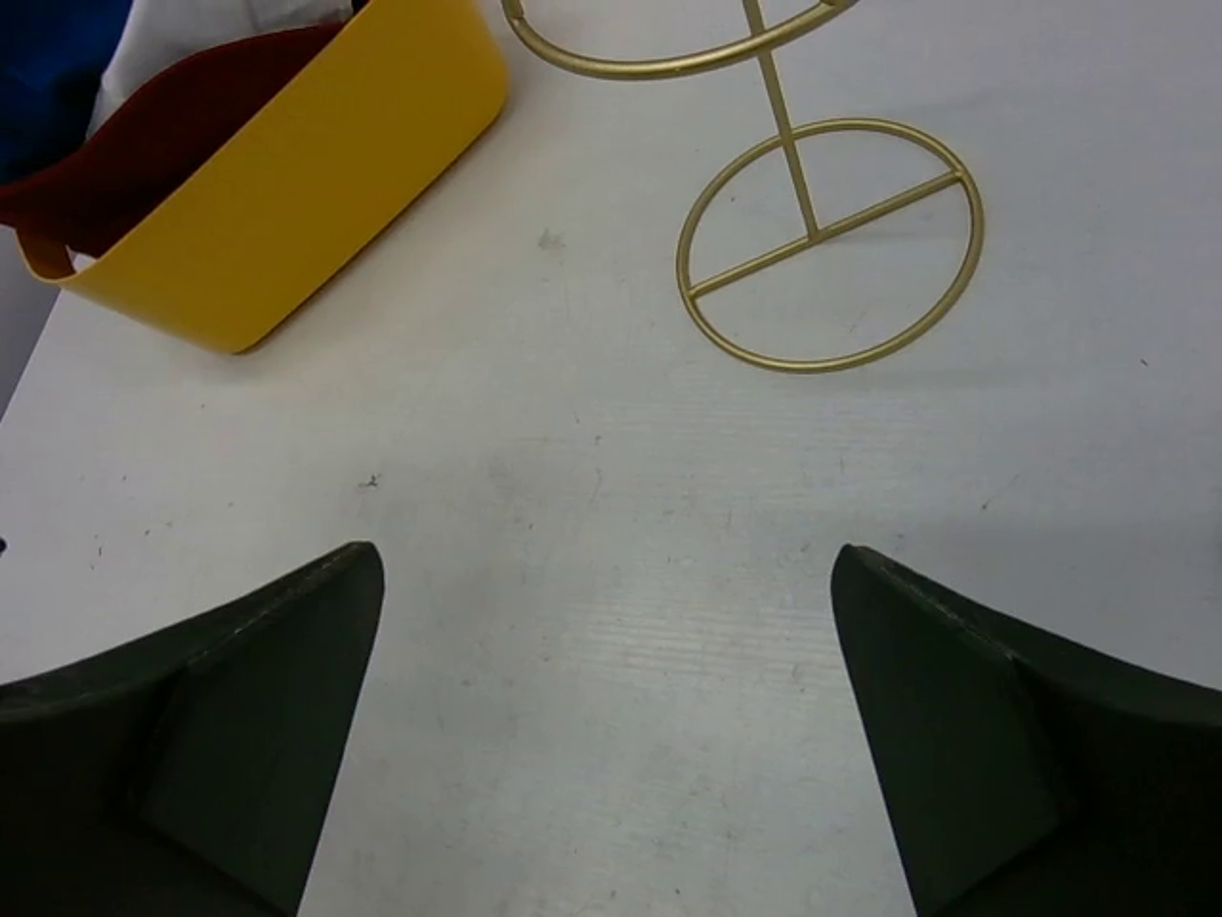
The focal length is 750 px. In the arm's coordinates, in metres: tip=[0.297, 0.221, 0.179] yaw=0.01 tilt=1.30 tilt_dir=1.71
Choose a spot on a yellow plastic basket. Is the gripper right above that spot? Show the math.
Yellow plastic basket: at (405, 86)
Going straight down, the gripper lands at: (786, 664)
Offset right in the image: about -0.170 m
Offset up in the image: about 0.318 m
Image right, in the arm's axes = (cos(yaw), sin(yaw)) = (cos(0.01), sin(0.01)) = (1.000, 0.010)
Image up, in the arm's axes = (-sin(yaw), cos(yaw)) = (-0.010, 1.000)
Move = offset right * image right + offset up * image up = -0.170 * (1.000, 0.010) + 0.318 * (-0.010, 1.000) = (-0.173, 0.316) m
Goal = tip + move = (0.297, 0.221) + (-0.173, 0.316) = (0.124, 0.537) m
Length of the move = sqrt((-0.173)^2 + 0.316^2) = 0.360 m
Lined up (within 0.02 m)? 0.360 >= 0.02, so no
